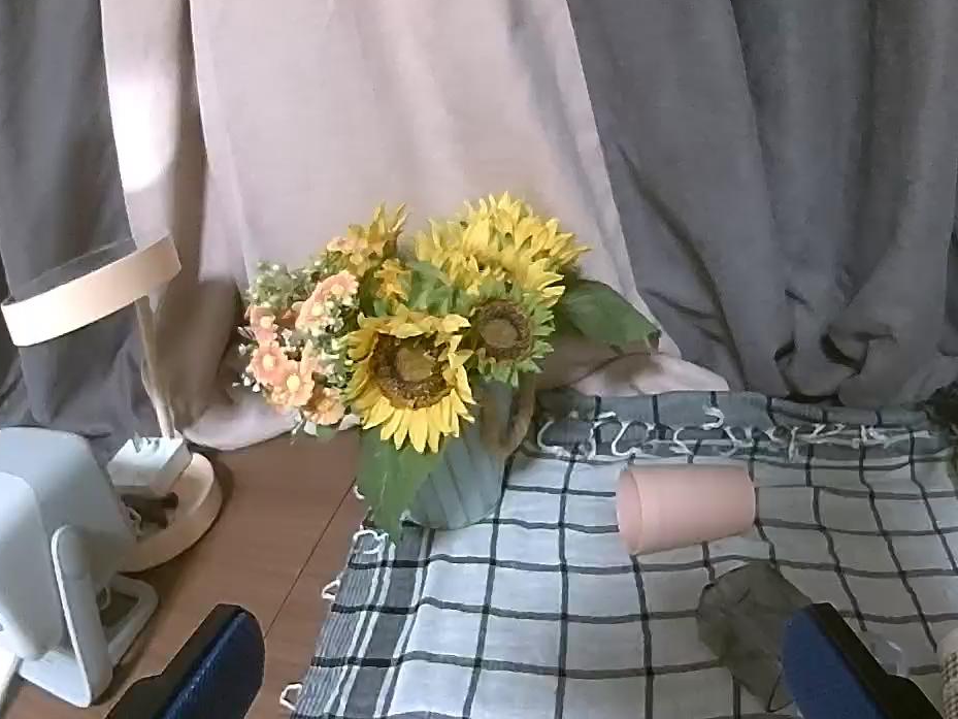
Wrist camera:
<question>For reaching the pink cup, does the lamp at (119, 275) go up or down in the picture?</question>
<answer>Down.</answer>
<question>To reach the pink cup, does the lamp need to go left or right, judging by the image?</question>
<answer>Right.</answer>
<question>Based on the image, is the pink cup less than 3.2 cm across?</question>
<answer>No.</answer>
